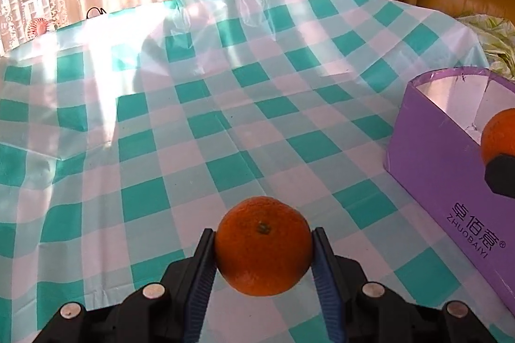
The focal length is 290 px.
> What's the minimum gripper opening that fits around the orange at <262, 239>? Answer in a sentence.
The estimated width of the orange at <262, 239> is 3.7cm.
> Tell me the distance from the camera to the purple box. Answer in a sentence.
The purple box lies at roughly 18.3cm from the camera.
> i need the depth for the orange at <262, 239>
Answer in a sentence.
From the lens, the orange at <262, 239> is about 10.2cm away.
